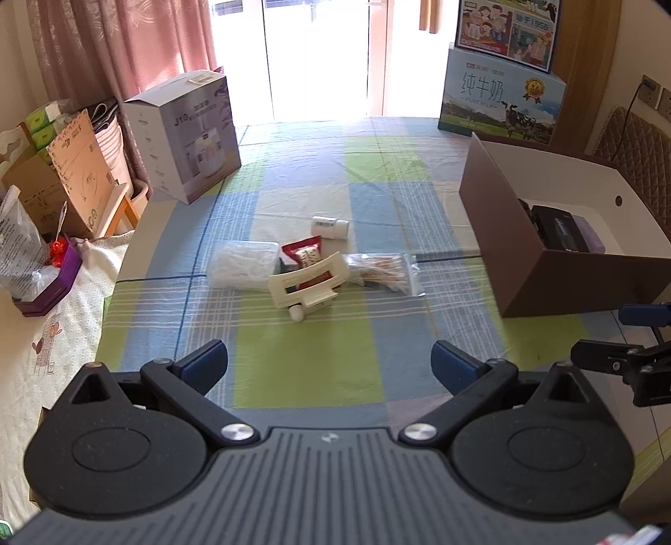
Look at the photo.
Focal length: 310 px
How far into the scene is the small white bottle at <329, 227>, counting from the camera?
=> approximately 15.6 inches
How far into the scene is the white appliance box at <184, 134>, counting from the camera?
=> approximately 15.5 inches
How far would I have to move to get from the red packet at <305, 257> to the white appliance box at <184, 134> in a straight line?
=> approximately 10.4 inches
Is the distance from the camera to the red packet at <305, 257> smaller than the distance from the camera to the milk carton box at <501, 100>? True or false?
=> true
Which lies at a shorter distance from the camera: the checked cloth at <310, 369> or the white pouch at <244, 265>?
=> the checked cloth
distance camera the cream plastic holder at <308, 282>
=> approximately 12.9 inches
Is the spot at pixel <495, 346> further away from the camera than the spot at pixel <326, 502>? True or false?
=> true
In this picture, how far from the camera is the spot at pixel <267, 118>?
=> approximately 62.4 inches
